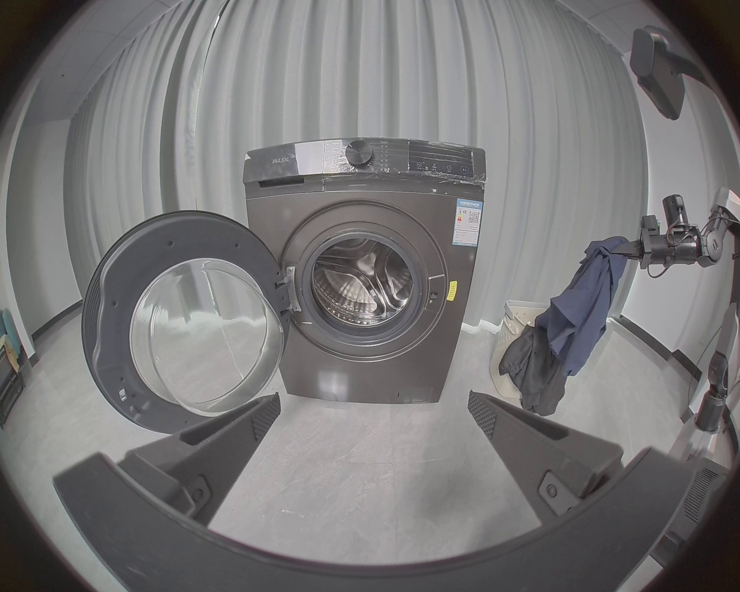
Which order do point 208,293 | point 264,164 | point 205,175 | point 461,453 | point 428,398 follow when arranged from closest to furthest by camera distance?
point 208,293 → point 264,164 → point 461,453 → point 428,398 → point 205,175

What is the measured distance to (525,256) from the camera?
1.01m

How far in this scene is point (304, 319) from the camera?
555 mm

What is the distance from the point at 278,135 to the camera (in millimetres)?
788

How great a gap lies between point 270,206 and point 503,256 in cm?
117.8

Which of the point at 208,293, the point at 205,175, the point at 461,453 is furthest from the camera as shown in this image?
the point at 205,175

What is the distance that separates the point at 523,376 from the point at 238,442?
0.79m

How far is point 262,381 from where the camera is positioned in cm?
40.5

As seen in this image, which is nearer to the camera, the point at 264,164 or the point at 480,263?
the point at 264,164

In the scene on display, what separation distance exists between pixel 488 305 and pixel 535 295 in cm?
38.3

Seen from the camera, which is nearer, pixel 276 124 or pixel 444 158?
pixel 444 158

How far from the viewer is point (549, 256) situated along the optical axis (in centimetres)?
98.0

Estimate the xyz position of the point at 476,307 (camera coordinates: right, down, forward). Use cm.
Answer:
(64.9, 7.0, 113.5)

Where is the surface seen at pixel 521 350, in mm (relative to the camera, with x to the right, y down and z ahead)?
(501, 181, 555)

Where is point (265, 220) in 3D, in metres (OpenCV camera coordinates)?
(-0.254, -0.183, 0.438)

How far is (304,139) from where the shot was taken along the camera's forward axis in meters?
0.79

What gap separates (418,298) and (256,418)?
1.562 feet

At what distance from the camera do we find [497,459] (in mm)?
467

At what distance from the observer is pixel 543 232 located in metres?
0.92

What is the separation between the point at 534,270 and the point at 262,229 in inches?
56.57

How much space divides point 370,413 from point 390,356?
0.27 meters

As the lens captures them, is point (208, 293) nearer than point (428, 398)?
Yes

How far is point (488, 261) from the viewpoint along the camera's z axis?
100.8cm
